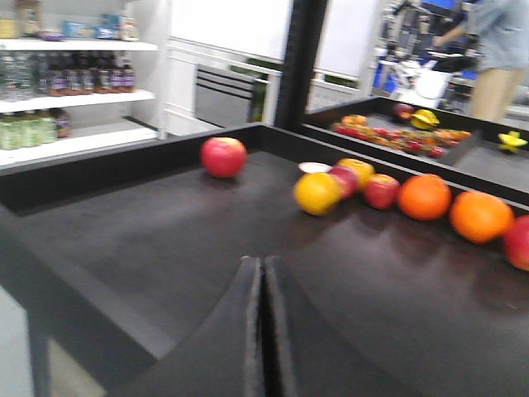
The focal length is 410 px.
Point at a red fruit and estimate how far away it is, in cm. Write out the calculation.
Position in the image: (519, 241)
Edge pixels: (515, 218), (515, 267)
Size in pixels = 267 - 218 = 49 px
Actual size ≈ 8.5 cm
Distance = focal length × actual size / size in pixels = 410 × 8.5 / 49 = 71.1 cm
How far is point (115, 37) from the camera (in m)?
2.65
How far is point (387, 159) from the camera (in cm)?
104.4
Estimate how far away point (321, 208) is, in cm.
77.7
